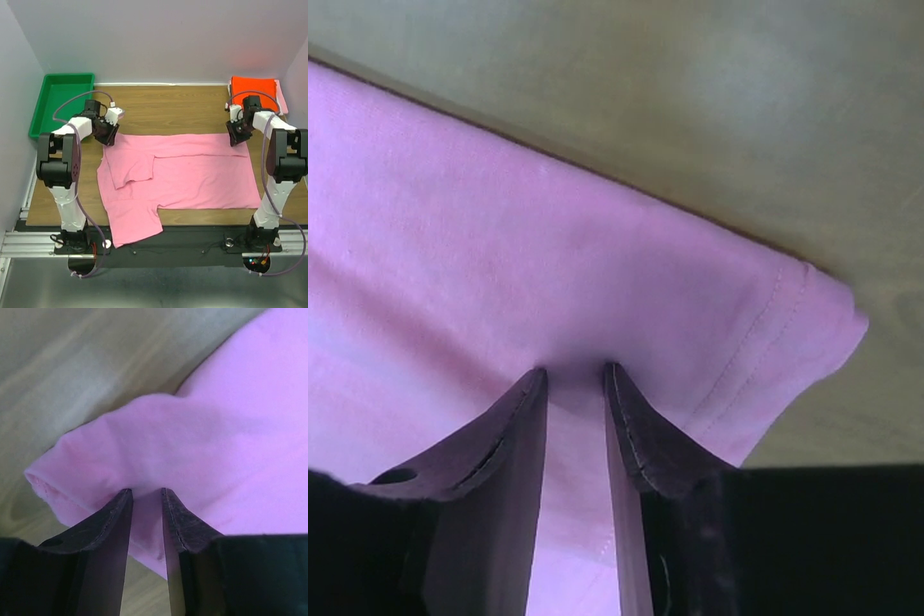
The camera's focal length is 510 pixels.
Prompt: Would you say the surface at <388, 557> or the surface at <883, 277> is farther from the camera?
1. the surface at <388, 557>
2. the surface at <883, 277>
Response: 2

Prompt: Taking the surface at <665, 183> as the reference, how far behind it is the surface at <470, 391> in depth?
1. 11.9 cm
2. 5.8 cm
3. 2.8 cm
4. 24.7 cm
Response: 3

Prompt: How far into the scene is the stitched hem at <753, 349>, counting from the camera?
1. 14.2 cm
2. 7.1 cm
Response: 1

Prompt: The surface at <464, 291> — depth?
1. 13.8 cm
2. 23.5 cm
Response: 1

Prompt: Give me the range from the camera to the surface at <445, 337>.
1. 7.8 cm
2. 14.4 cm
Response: 2

